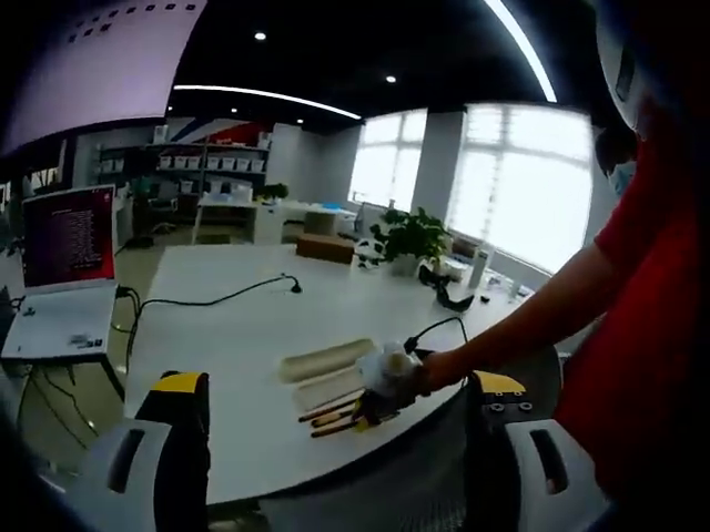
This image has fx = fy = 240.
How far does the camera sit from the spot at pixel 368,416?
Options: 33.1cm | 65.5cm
33.1cm
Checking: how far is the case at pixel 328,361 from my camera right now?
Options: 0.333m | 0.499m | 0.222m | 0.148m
0.499m
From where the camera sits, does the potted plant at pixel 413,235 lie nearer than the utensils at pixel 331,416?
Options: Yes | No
No
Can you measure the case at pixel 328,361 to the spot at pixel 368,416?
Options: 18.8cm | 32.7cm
18.8cm
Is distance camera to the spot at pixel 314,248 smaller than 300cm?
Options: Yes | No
Yes
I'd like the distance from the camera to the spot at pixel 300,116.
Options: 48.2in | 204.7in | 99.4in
204.7in
